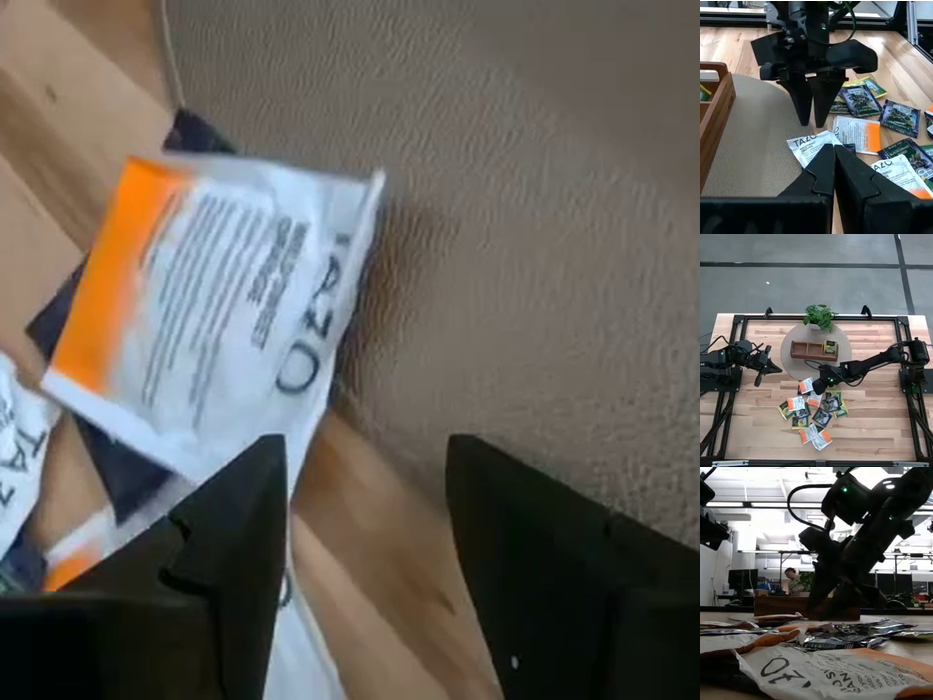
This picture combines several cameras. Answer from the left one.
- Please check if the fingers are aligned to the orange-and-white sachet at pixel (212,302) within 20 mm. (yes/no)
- no
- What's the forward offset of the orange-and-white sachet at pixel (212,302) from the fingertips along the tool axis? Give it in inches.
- Approximately 1.2 in.
